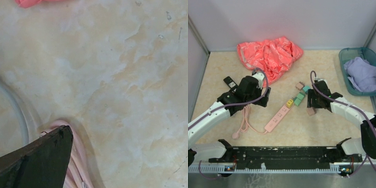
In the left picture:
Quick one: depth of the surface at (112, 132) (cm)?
31.2 centimeters
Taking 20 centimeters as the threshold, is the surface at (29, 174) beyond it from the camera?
no
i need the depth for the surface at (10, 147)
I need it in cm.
33.9 centimeters
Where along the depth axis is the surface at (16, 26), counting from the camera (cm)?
33.3 centimeters
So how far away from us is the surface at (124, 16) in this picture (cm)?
30.4 centimeters
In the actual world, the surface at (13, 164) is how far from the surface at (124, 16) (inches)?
9.7 inches
